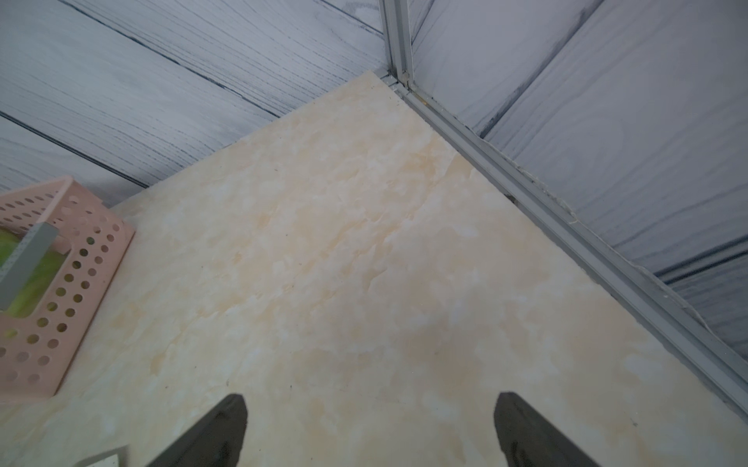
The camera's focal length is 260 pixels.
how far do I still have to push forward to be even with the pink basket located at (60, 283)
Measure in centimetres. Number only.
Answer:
15
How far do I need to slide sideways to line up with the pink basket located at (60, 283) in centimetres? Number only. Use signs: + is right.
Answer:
-31
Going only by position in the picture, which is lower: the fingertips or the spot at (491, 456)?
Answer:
the spot at (491, 456)
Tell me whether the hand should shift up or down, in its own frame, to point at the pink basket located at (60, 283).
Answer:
down
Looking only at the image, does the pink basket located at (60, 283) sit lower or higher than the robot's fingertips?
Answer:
higher
